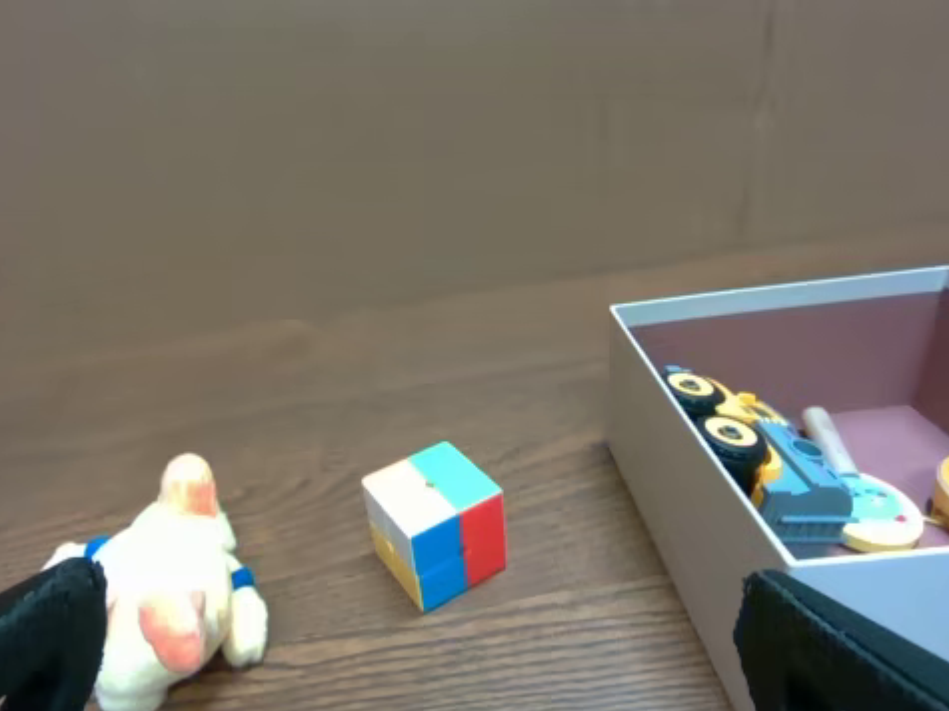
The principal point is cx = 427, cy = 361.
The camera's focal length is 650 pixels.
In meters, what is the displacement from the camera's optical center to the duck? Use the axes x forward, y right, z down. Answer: (0.238, -0.092, 0.084)
